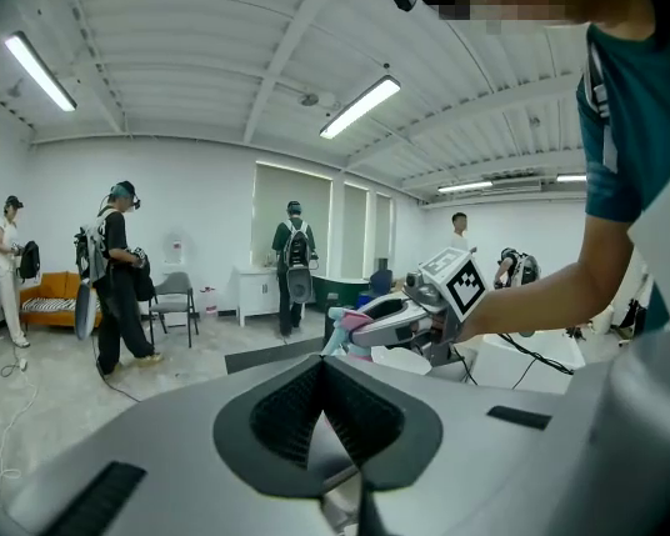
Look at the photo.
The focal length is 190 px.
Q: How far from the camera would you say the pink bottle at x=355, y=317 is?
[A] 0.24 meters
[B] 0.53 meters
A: [A] 0.24 meters
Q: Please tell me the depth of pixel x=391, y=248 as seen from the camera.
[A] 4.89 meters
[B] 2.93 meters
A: [A] 4.89 meters
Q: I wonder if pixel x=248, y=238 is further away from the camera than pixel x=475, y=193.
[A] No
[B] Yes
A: [A] No
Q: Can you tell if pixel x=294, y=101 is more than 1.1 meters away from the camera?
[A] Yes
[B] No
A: [A] Yes
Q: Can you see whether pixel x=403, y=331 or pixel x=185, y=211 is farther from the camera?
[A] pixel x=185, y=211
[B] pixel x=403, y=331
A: [A] pixel x=185, y=211
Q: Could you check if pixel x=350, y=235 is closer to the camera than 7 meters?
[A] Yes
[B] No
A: [A] Yes
